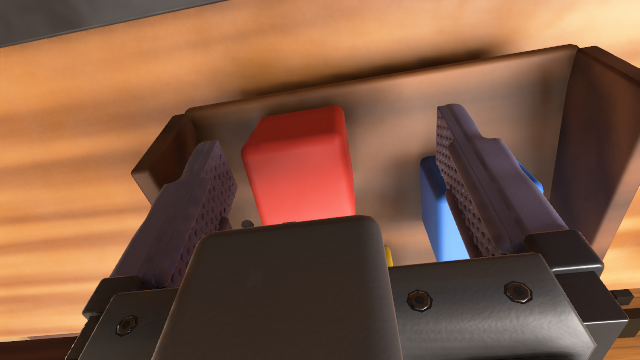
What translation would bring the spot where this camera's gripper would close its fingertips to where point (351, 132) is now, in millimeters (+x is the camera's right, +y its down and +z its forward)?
(15, -14, 48)

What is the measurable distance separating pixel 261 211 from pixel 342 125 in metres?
0.06

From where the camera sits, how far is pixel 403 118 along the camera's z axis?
0.655ft

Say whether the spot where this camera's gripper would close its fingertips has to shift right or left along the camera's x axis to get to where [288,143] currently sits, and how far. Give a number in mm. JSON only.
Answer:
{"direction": "left", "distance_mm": 18}

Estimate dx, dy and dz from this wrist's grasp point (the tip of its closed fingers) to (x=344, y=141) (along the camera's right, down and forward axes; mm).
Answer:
(7, -4, 2)

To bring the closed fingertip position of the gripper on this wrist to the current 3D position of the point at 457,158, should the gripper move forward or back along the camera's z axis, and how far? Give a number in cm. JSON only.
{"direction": "back", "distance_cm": 4.2}

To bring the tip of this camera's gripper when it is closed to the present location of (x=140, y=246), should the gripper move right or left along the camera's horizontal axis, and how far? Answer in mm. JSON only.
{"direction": "left", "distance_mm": 59}

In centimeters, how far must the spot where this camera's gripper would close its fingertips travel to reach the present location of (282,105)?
5.8

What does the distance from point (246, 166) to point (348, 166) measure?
49mm

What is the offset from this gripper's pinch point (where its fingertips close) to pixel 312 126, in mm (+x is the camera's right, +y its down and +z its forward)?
(-7, -12, 11)

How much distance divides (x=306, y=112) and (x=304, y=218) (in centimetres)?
5.9

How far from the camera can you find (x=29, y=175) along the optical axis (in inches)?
11.57

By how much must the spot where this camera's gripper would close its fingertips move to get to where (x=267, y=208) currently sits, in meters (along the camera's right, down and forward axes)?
(-0.030, 0.028, 0.017)

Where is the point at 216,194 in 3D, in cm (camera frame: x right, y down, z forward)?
(-4.4, 0.6, 14.6)

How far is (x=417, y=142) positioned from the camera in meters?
0.21

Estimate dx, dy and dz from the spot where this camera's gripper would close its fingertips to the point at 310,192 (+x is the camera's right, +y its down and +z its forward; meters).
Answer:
(-0.008, 0.020, 0.011)

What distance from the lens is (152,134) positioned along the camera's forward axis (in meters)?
0.27

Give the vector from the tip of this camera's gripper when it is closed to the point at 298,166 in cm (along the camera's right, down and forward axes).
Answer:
(-1.4, 0.7, 0.5)

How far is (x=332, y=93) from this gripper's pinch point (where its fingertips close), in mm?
51

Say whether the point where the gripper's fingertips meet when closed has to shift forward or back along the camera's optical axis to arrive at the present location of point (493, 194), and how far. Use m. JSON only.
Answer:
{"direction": "back", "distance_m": 0.060}
